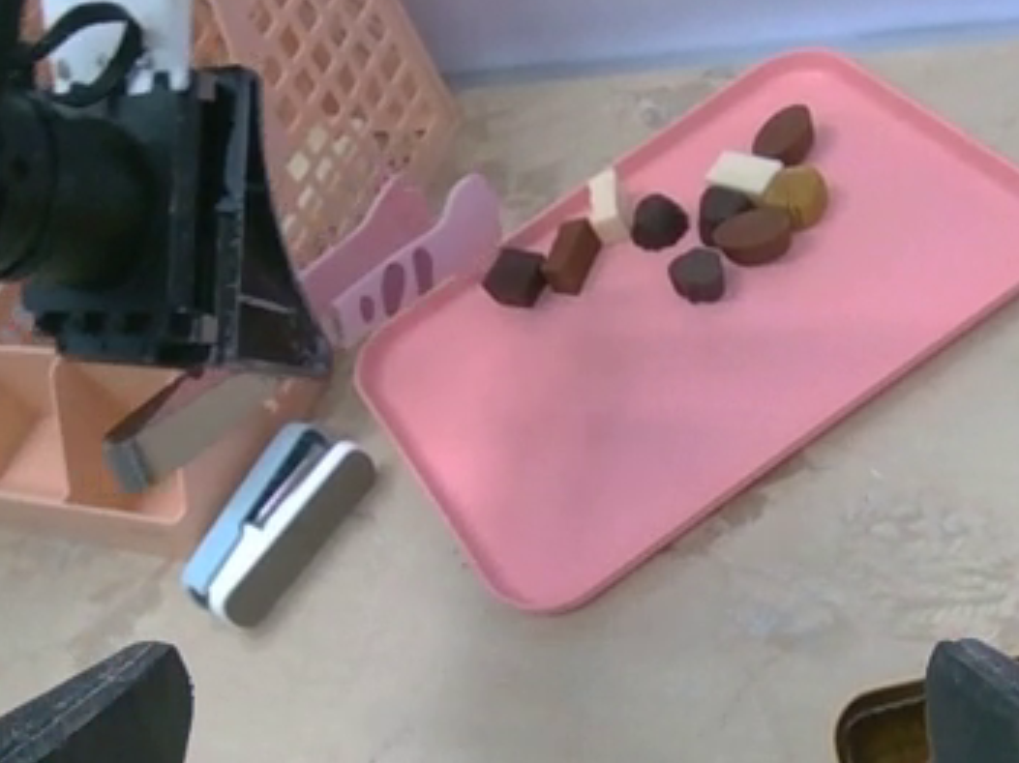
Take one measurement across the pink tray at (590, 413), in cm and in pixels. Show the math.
Real size ≈ 30.3 cm
Edges: (437, 500), (954, 130)
Size in the image = sqrt((954 - 437)^2 + (500 - 130)^2) = 636 px
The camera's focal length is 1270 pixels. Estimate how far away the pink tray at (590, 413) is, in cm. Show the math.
Distance = focal length * real size / size in the image = 1270 * 30.3 / 636 = 60.5 cm
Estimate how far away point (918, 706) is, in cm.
41.5
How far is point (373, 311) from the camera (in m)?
0.517
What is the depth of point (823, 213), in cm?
60.8
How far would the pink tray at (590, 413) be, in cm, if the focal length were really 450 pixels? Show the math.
Distance = focal length * real size / size in the image = 450 * 30.3 / 636 = 21.4 cm
